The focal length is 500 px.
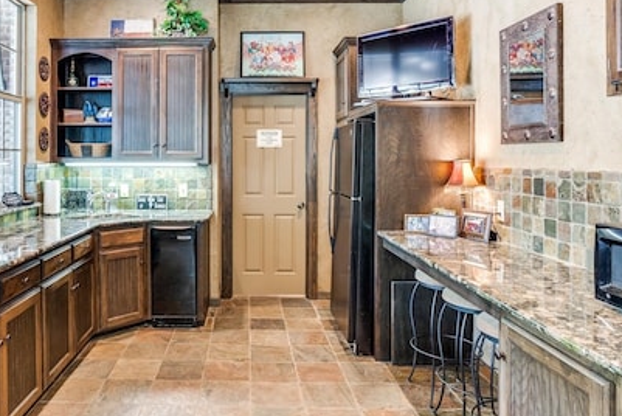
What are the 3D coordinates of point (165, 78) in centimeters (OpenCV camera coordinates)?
(-126, -112, 411)

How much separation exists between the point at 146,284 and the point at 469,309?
2480mm

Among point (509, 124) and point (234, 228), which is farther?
point (234, 228)

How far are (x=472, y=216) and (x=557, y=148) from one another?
0.74m

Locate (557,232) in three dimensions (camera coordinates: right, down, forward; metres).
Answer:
(1.20, 0.10, 2.69)

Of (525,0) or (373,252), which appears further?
(373,252)

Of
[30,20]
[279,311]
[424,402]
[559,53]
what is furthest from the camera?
[279,311]

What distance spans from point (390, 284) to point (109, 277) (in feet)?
6.76

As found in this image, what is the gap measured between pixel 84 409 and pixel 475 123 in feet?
9.90

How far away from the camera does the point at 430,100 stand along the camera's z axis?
3482 millimetres

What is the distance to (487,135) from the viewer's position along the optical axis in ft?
11.1

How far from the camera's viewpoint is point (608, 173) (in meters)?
2.35

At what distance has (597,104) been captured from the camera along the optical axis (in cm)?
240

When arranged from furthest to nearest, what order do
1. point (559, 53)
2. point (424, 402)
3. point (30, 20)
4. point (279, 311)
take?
point (279, 311) → point (30, 20) → point (424, 402) → point (559, 53)

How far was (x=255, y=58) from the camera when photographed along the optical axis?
476cm

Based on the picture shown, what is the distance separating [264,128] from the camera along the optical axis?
4.92 meters

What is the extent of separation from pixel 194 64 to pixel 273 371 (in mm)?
2535

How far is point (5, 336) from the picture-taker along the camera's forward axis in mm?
2268

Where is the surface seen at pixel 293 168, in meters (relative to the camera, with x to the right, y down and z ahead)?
(-0.19, -0.40, 5.01)

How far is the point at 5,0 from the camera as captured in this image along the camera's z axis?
11.3 ft

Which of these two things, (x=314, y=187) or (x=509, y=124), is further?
(x=314, y=187)

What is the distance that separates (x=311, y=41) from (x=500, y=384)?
3.64 metres

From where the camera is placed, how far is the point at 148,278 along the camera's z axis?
3.95 metres
